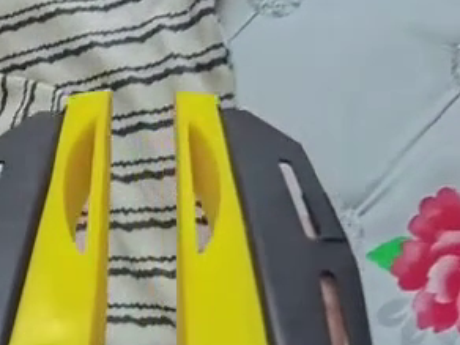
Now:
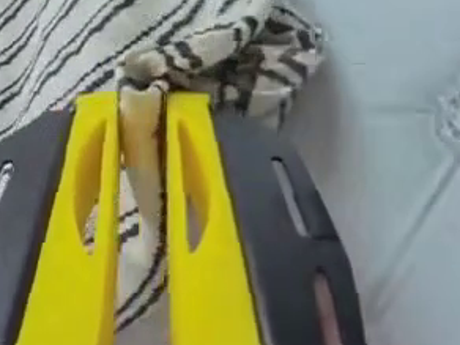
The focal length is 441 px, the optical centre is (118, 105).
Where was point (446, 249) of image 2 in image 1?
[237, 82]
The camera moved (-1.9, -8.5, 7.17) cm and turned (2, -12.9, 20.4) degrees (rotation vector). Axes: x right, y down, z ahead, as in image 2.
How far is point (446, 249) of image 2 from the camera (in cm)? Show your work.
Match in image 1: (237, 82)
Lens distortion: too large to triangulate
Depth ~ 13.0 cm
